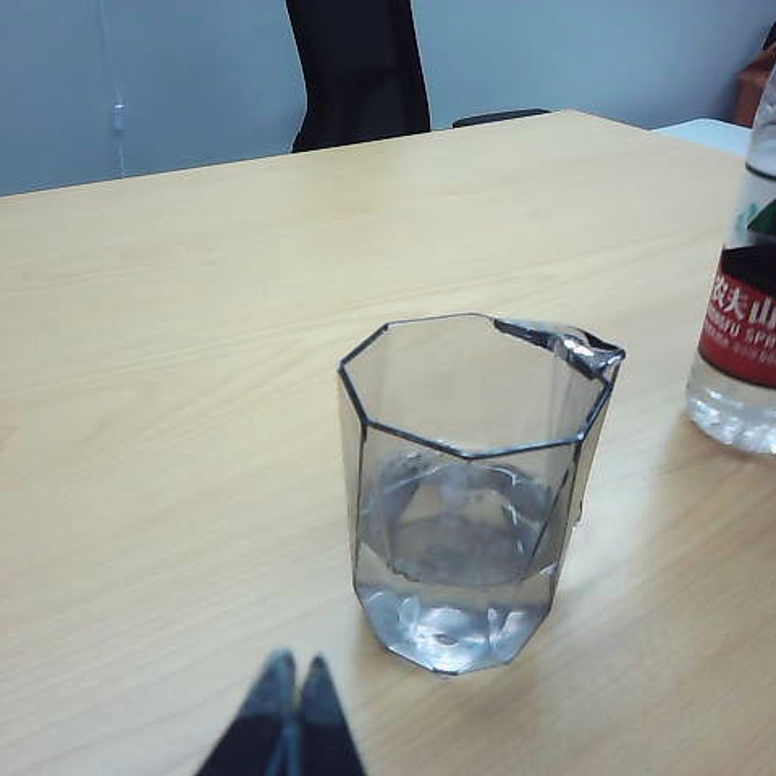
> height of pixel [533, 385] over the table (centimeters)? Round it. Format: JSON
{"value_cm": 8}
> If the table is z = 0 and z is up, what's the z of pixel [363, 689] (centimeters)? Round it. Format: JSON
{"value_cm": 0}
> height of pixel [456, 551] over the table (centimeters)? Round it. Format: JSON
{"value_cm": 6}
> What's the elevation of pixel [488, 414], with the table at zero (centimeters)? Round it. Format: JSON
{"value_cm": 7}
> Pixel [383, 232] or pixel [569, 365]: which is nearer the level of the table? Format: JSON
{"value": "pixel [383, 232]"}
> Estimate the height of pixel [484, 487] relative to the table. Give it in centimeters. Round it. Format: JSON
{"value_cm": 9}
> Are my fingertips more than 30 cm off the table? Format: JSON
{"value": false}
